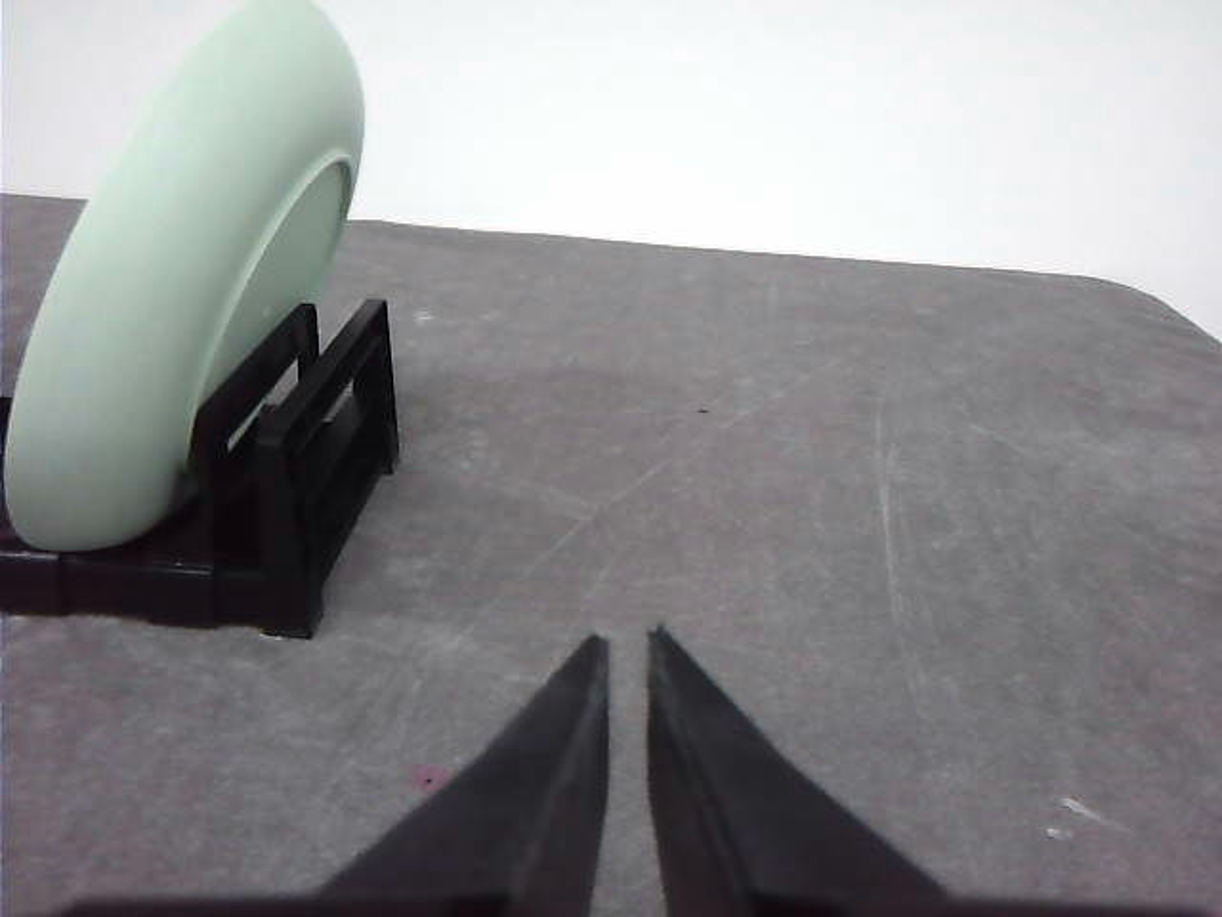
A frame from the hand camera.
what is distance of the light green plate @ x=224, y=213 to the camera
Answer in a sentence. By my estimate, the light green plate @ x=224, y=213 is 8.8 in from the camera.
